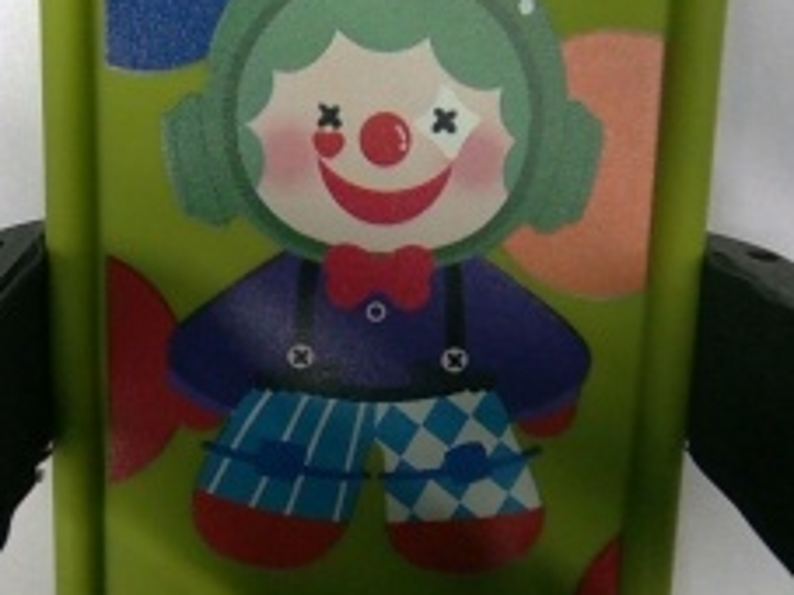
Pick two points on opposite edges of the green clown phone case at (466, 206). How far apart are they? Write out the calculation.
Real size: about 6.5 cm
Edges: (50, 206), (701, 206)
Size in the image = 701 - 50 = 651 px
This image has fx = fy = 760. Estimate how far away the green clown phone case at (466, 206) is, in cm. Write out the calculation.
Depth = focal length * real size / size in the image = 760 * 6.5 / 651 = 7.6 cm
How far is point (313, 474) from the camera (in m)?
0.079
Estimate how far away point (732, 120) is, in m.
0.094
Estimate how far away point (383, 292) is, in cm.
7.7
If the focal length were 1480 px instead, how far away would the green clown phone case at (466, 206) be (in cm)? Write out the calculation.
Depth = focal length * real size / size in the image = 1480 * 6.5 / 651 = 14.8 cm
